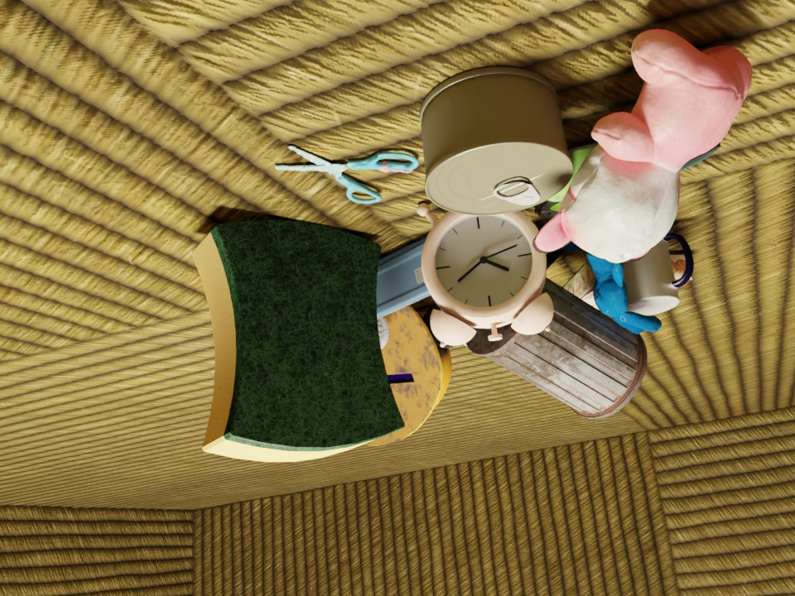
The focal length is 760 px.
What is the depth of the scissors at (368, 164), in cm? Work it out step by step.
Opposite edges: (275, 164), (409, 173)
Physical span across the line of sight ≈ 13.2 cm
Span in pixels = √((409 - 275)² + (173 - 164)²) = 134 px
Distance from the camera = focal length · physical span / span in pixels = 760 · 13.2 / 134 = 74.9 cm
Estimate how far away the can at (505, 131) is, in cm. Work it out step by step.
Opposite edges: (421, 140), (566, 140)
Physical span across the line of sight ≈ 12.6 cm
Span in pixels = 566 - 421 = 145 px
Distance from the camera = focal length · physical span / span in pixels = 760 · 12.6 / 145 = 66.0 cm
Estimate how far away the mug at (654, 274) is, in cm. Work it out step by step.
Opposite edges: (668, 234), (668, 310)
Physical span across the line of sight ≈ 9.9 cm
Span in pixels = 310 - 234 = 76 px
Distance from the camera = focal length · physical span / span in pixels = 760 · 9.9 / 76 = 99.0 cm
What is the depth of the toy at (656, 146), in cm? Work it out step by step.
Opposite edges: (716, 46), (609, 262)
Physical span across the line of sight ≈ 20.2 cm
Span in pixels = √((716 - 609)² + (262 - 46)²) = 241 px
Distance from the camera = focal length · physical span / span in pixels = 760 · 20.2 / 241 = 63.7 cm
